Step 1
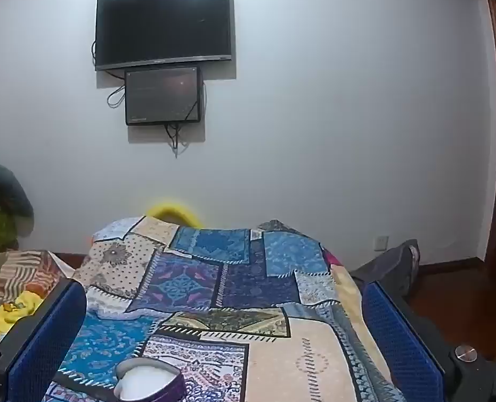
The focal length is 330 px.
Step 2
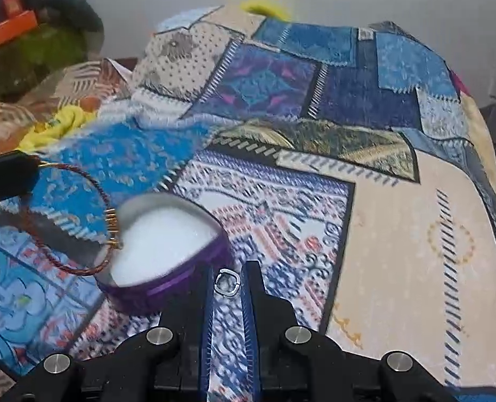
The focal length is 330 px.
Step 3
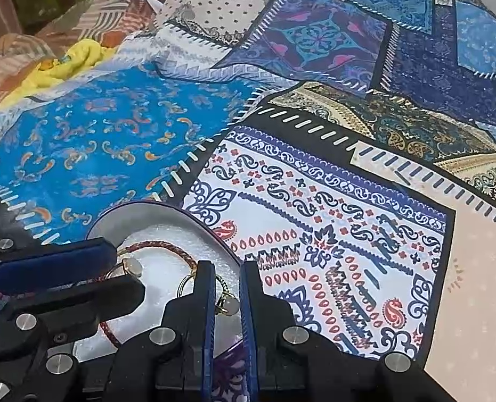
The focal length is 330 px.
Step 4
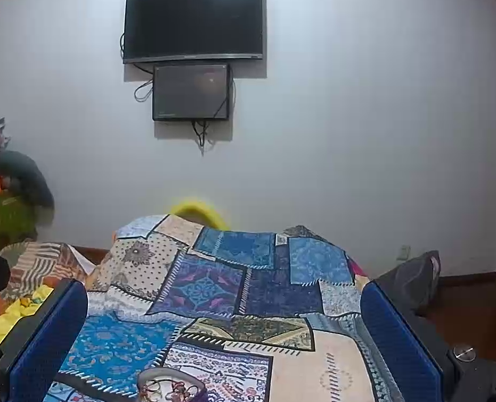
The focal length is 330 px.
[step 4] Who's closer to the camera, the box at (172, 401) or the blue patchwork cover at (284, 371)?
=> box
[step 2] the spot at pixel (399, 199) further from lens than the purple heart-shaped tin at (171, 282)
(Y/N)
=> Y
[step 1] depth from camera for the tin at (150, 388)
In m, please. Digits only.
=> 0.38
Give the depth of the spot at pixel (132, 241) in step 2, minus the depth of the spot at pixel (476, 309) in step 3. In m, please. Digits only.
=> 0.09
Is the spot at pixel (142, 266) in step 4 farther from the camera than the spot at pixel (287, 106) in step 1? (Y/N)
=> N
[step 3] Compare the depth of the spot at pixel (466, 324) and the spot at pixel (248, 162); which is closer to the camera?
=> spot at pixel (466, 324)
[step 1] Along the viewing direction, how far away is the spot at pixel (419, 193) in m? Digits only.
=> 1.79
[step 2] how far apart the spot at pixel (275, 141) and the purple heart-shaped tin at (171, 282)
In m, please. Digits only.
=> 0.22
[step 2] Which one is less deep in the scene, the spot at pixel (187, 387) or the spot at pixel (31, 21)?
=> spot at pixel (187, 387)
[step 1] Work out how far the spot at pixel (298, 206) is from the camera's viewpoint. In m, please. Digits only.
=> 1.79
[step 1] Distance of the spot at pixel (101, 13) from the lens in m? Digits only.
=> 1.43
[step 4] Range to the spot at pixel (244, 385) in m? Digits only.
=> 0.45
